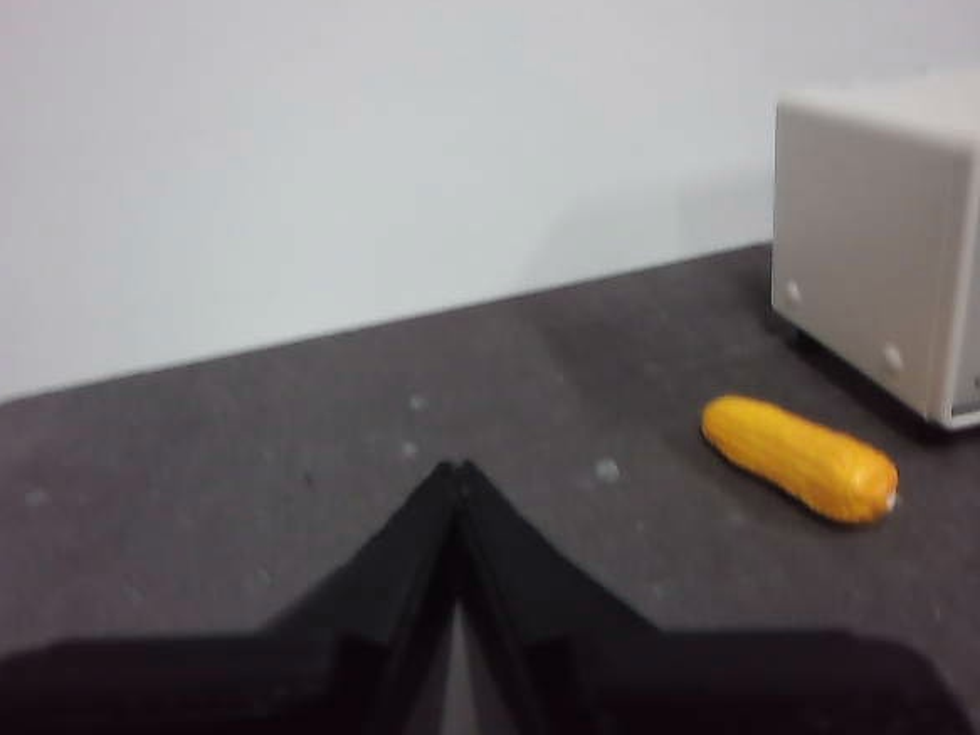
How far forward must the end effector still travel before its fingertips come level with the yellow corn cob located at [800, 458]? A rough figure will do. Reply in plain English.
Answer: The forward distance from the fingertips along the gripper's pointing direction to the yellow corn cob located at [800, 458] is 28 cm.
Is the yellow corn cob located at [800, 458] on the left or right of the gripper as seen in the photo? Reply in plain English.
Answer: For alignment with the yellow corn cob located at [800, 458], the direction of travel is right.
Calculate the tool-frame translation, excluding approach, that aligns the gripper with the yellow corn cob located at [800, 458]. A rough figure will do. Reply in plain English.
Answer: The alignment correction needed for the yellow corn cob located at [800, 458] in the end effector's frame is 20 cm right and 15 cm down.
